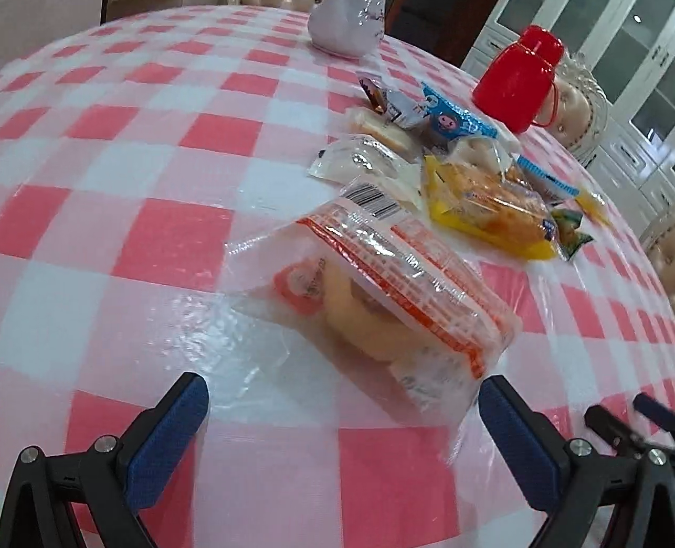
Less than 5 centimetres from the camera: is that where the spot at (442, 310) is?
no

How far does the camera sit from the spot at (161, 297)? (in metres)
Close to 0.128 metres.

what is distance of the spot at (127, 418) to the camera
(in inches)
3.7 inches from the camera.

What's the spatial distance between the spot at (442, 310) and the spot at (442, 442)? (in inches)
Estimated: 2.6 inches.

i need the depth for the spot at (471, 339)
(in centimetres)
The depth is 10.8 centimetres.

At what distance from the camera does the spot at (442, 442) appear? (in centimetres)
12.7 centimetres.

